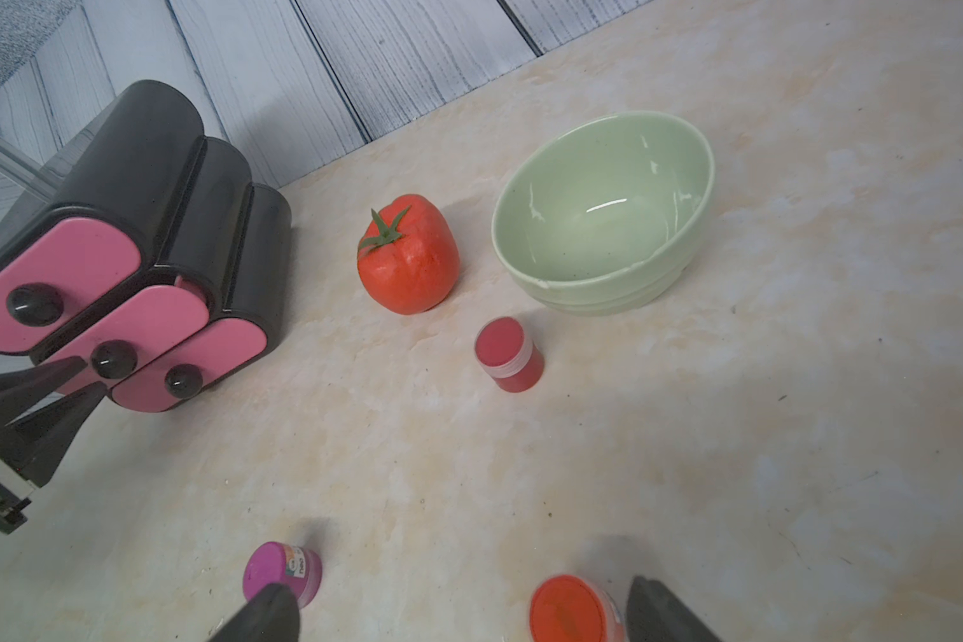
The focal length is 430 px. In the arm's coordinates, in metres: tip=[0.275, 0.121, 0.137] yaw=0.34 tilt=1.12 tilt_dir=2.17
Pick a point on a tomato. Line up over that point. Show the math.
Tomato: pixel (406, 252)
Spot straight below the gripper: (582, 617)
Error right in the picture ≈ -0.083 m
Error up in the picture ≈ 0.195 m
Picture right, in the arm's axes = (cos(yaw), sin(yaw)) = (cos(0.34), sin(0.34)) = (0.943, 0.333)
Picture up, in the arm's axes = (-sin(yaw), cos(yaw)) = (-0.333, 0.943)
Move = error right × picture right + error up × picture up = -0.083 × (0.943, 0.333) + 0.195 × (-0.333, 0.943) = (-0.143, 0.156) m
New position = tip + move = (0.275, 0.121) + (-0.143, 0.156) = (0.132, 0.277) m
Distance to move = √((-0.143)² + 0.156²) = 0.212 m
Lined up already (within 0.02 m)? 0.212 ≥ 0.02, so no
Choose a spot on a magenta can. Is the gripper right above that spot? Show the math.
Magenta can: pixel (278, 563)
Spot straight below the gripper: (582, 617)
Error right in the picture ≈ -0.171 m
Error up in the picture ≈ 0.027 m
Picture right, in the arm's axes = (cos(yaw), sin(yaw)) = (cos(0.34), sin(0.34)) = (0.943, 0.333)
Picture up, in the arm's axes = (-sin(yaw), cos(yaw)) = (-0.333, 0.943)
Move = error right × picture right + error up × picture up = -0.171 × (0.943, 0.333) + 0.027 × (-0.333, 0.943) = (-0.170, -0.031) m
New position = tip + move = (0.275, 0.121) + (-0.170, -0.031) = (0.105, 0.090) m
Distance to move = √((-0.170)² + (-0.031)²) = 0.173 m
Lined up (within 0.02 m)? 0.173 ≥ 0.02, so no
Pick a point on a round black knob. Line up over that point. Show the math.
Round black knob: pixel (33, 303)
Spot straight below the gripper: (582, 617)
Error right in the picture ≈ -0.343 m
Error up in the picture ≈ 0.183 m
Picture right, in the arm's axes = (cos(yaw), sin(yaw)) = (cos(0.34), sin(0.34)) = (0.943, 0.333)
Picture up, in the arm's axes = (-sin(yaw), cos(yaw)) = (-0.333, 0.943)
Move = error right × picture right + error up × picture up = -0.343 × (0.943, 0.333) + 0.183 × (-0.333, 0.943) = (-0.384, 0.058) m
New position = tip + move = (0.275, 0.121) + (-0.384, 0.058) = (-0.109, 0.179) m
Distance to move = √((-0.384)² + 0.058²) = 0.388 m
Lined up already (within 0.02 m)? 0.388 ≥ 0.02, so no
